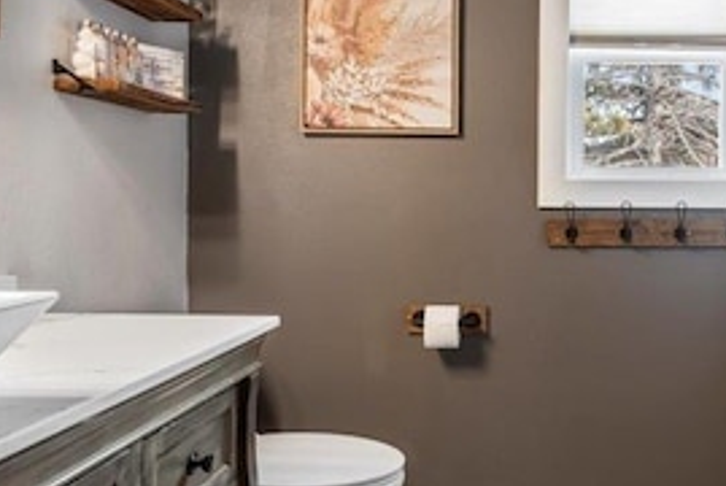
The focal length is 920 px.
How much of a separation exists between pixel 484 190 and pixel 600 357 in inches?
25.1

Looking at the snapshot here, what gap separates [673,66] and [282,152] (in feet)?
4.16

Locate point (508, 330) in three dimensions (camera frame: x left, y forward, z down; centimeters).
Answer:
(-46, 288, 27)

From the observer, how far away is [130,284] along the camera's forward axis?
2.68m

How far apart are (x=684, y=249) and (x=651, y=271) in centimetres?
12

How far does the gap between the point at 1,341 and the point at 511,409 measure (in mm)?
2053

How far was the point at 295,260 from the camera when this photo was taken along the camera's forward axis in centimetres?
298

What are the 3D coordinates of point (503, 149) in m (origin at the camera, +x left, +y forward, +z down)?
(-0.44, 2.85, -0.29)

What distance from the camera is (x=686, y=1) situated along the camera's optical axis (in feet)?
9.04

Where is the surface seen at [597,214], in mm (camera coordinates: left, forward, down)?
(-735, 2801, -88)

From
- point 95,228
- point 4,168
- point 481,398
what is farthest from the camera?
point 481,398

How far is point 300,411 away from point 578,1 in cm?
156

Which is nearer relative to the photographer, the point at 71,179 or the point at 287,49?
the point at 71,179

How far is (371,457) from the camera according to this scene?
2427 millimetres

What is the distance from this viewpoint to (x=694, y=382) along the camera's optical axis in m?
2.79

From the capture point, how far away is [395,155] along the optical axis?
2911 millimetres

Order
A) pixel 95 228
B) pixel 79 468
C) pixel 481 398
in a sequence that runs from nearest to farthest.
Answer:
pixel 79 468, pixel 95 228, pixel 481 398

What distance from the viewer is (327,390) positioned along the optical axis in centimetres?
298

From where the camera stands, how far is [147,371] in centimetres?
142

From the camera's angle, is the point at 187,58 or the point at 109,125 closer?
the point at 109,125

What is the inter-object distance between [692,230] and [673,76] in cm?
49

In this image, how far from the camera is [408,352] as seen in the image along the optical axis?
2.93 metres
